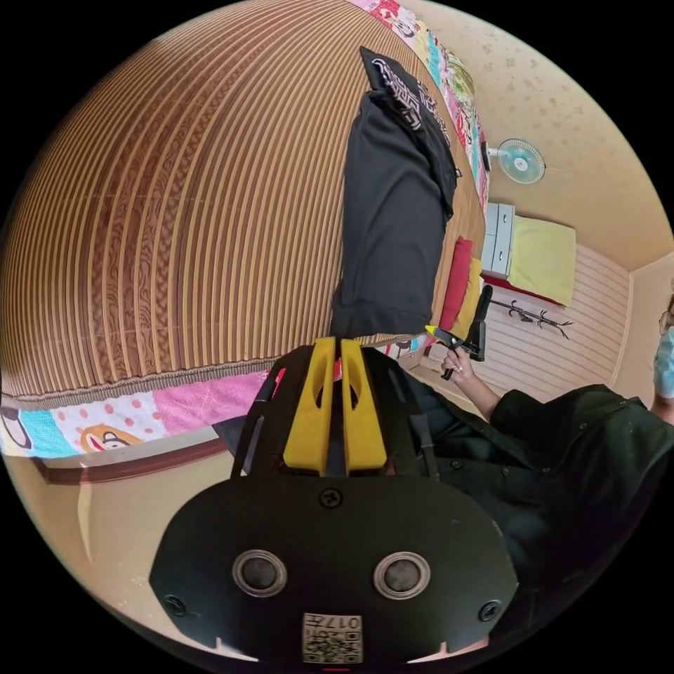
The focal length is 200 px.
Depth-wise, which is further back, the surface at (489, 245) or the surface at (517, 383)?
The surface at (517, 383)
Work out how far the surface at (489, 245) is from the surface at (517, 383).
Approx. 1.92 m
